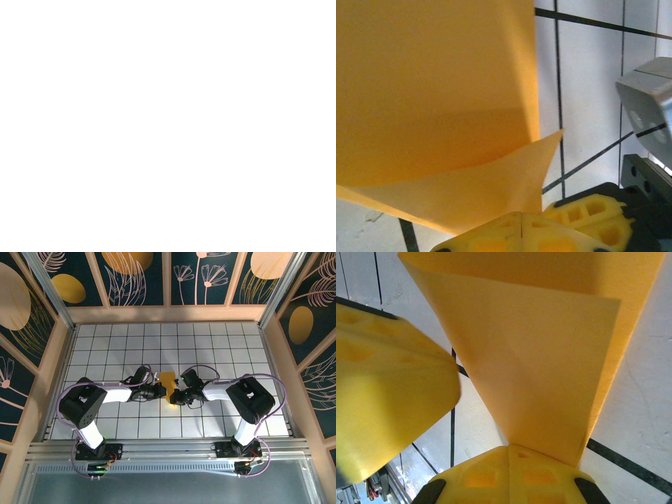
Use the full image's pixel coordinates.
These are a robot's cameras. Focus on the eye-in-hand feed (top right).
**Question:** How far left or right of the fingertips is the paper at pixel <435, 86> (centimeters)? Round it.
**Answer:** Should be 3 cm to the left.

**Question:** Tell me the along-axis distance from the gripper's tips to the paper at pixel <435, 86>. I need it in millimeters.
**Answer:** Still 15 mm.

